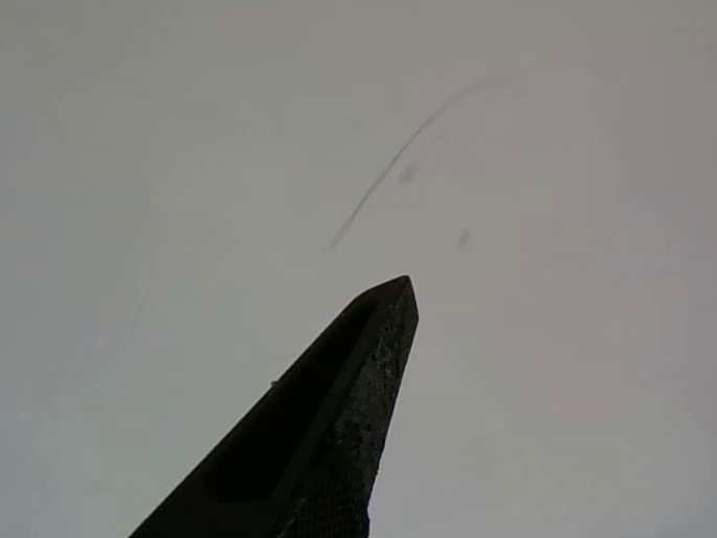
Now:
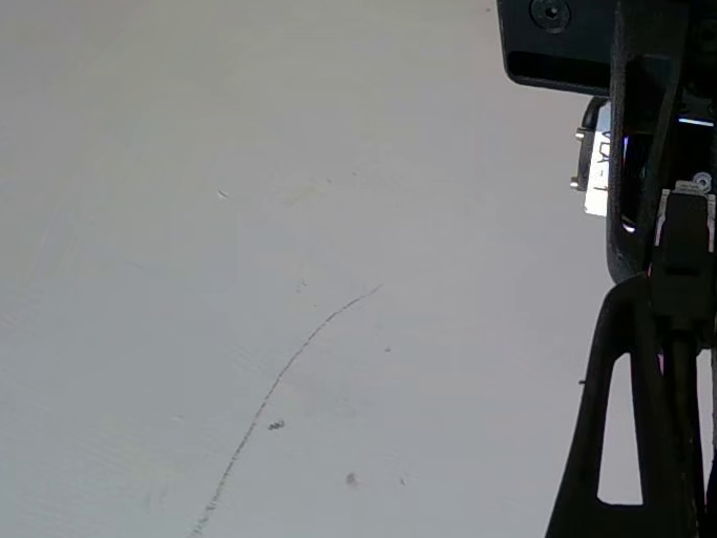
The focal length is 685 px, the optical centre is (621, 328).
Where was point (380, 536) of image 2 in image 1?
[474, 298]
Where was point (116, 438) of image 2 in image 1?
[270, 146]
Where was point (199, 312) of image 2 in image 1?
[355, 52]
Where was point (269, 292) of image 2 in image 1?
[418, 52]
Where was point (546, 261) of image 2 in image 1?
[664, 97]
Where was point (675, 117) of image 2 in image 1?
moved
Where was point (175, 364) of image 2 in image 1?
[328, 94]
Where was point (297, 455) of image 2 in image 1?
[418, 207]
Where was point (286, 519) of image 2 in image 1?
[400, 259]
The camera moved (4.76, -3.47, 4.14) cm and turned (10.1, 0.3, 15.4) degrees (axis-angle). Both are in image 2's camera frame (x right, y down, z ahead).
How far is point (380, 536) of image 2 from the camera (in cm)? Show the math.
Same point in image 1: (474, 298)
Lens distortion: small
With the camera's turn undone = (474, 298) rotated by (-10.1, -0.3, -15.4) degrees = (482, 459)
Disparity in x = 482 − 380 = 102 px
Pixels from centre = 482 − 621 = -139 px
Depth = (focal length × move right − pixels from centre × move ahead) / disparity = (685 × 4.76 − (-139) × 4.14) / 102 = (3260.6 − (-575.46)) / 102 = 3836.06 / 102 = 37.6 cm
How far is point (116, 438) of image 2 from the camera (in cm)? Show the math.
Same point in image 1: (270, 146)
Lens distortion: too large to triangulate
Estimated depth ≈ 34.1 cm
